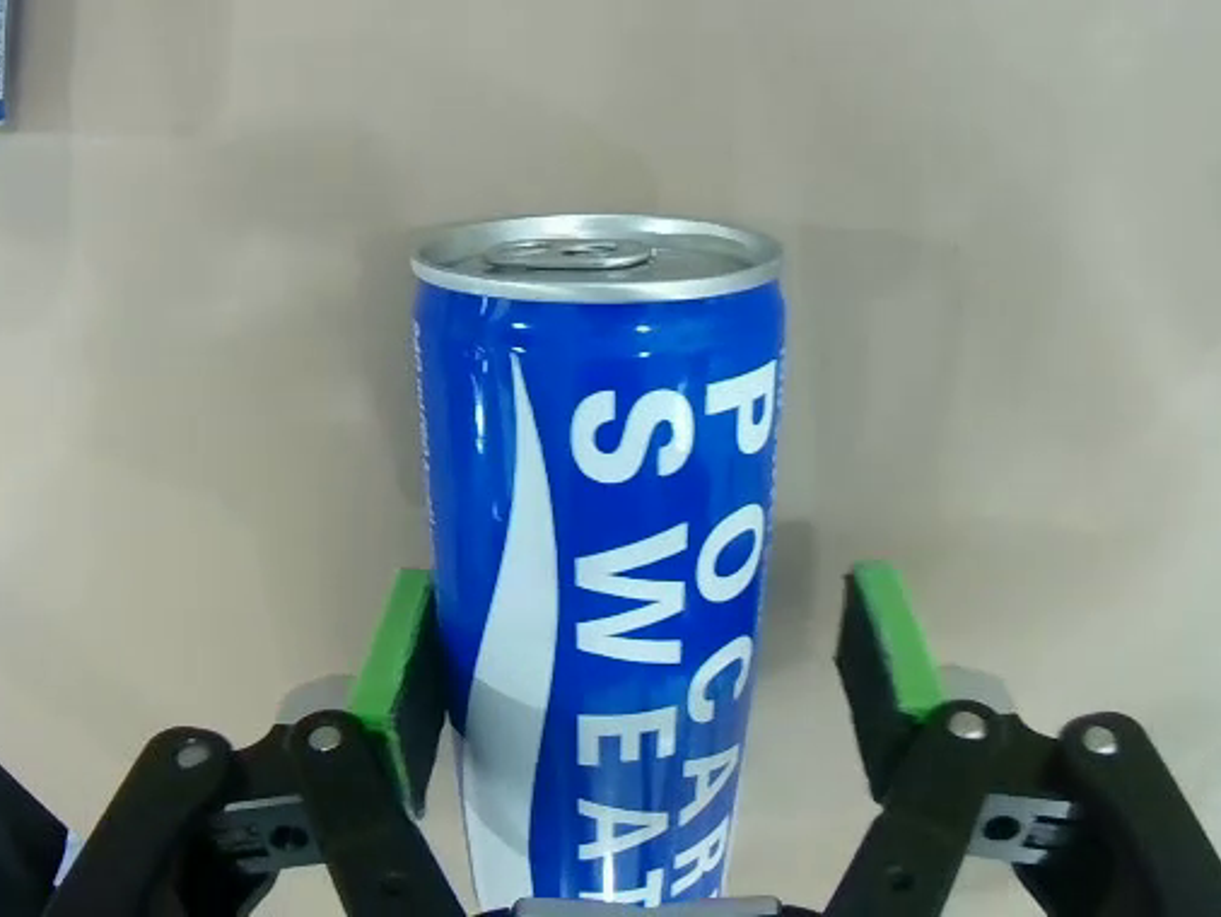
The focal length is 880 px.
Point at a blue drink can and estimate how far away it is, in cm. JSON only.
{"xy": [597, 351], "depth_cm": 9.8}
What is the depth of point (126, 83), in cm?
14.0
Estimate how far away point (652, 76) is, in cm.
13.7
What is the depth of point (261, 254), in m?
0.149
